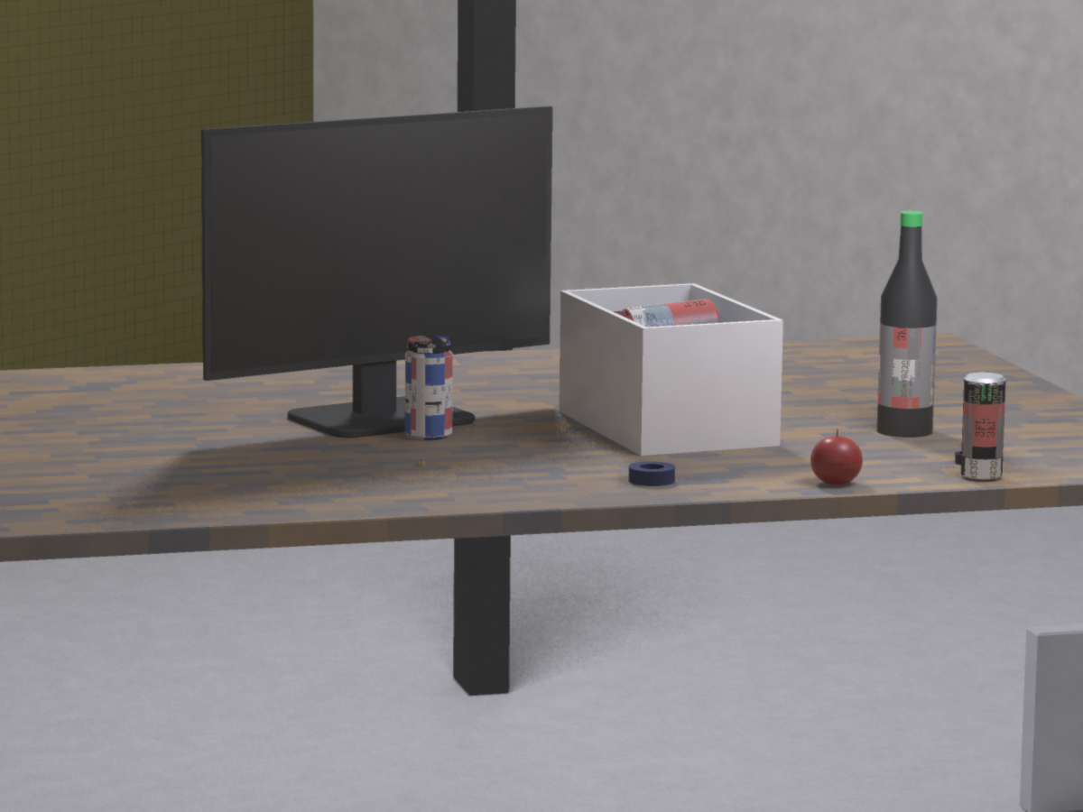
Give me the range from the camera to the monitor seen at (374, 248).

16.5 ft.

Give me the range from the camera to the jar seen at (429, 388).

16.3 ft.

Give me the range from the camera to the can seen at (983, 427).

15.6 ft.

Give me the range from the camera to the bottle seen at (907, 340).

16.4 ft.

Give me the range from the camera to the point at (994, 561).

25.7 ft.

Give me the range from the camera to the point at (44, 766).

20.8 ft.

